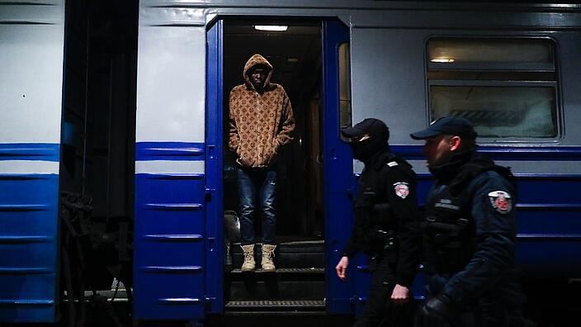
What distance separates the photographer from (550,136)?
4.07 meters

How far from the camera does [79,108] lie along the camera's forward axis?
14.9 feet

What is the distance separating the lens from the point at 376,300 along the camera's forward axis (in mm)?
2641

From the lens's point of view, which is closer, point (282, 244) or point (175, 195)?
point (175, 195)

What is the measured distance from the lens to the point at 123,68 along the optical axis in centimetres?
554

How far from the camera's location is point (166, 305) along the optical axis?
3.76 meters

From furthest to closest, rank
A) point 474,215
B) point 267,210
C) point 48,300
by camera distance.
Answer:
1. point 267,210
2. point 48,300
3. point 474,215

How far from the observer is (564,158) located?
13.1 ft

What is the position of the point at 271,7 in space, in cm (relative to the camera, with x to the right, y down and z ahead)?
(-14, -119, 402)

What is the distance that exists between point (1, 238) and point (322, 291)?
2.40 meters

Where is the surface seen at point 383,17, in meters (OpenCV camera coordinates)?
(0.72, -1.13, 4.06)

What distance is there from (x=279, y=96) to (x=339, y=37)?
830mm

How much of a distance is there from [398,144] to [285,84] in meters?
3.81

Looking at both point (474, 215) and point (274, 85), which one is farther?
point (274, 85)

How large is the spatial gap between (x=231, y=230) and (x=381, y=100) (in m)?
1.87

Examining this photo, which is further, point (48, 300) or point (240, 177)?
point (240, 177)

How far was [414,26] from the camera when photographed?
13.3ft

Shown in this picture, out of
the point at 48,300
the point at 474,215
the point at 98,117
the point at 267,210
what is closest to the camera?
the point at 474,215

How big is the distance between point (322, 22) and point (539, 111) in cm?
184

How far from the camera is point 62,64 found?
385cm

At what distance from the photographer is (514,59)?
4.10 meters

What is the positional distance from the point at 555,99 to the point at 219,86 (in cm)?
261

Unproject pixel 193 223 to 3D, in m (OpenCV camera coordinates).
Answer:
(-0.71, 0.44, 3.82)
